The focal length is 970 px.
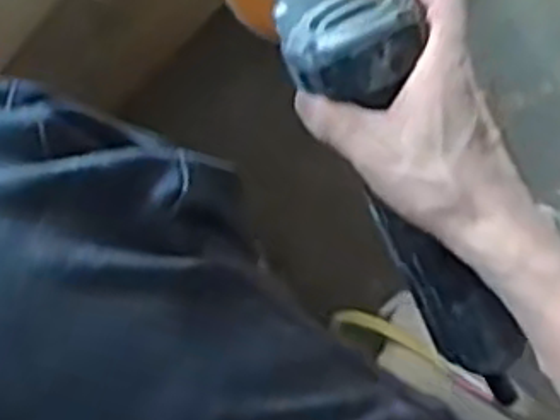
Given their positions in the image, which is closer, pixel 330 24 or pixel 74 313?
pixel 74 313

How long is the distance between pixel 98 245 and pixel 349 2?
0.234 meters

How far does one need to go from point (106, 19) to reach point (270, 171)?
187 millimetres

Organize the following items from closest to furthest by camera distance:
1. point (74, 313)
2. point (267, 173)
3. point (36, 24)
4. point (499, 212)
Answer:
point (74, 313)
point (499, 212)
point (36, 24)
point (267, 173)

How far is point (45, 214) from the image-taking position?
0.987 ft

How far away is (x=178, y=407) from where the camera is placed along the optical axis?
12.57 inches

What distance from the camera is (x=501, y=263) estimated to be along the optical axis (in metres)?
0.462

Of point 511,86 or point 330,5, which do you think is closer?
point 330,5

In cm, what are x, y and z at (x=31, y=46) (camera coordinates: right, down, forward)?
(-17.6, -11.5, 68.2)

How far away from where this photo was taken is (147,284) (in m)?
0.319

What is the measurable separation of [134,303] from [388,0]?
0.242m

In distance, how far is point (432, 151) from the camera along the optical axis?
47.5 cm

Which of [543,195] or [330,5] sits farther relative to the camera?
[543,195]

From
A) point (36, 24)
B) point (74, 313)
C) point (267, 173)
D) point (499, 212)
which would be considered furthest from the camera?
point (267, 173)

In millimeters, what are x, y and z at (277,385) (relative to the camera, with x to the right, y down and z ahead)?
(-1, 61, 342)

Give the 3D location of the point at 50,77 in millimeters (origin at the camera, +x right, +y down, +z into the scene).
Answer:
(-167, -96, 701)

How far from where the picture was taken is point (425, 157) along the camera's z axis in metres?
0.471

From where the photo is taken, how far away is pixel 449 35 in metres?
0.486

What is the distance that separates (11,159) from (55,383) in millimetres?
72

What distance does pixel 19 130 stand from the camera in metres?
0.313

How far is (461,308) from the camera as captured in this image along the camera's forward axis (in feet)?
1.764

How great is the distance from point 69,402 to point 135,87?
46.7 cm

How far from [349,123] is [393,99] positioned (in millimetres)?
26
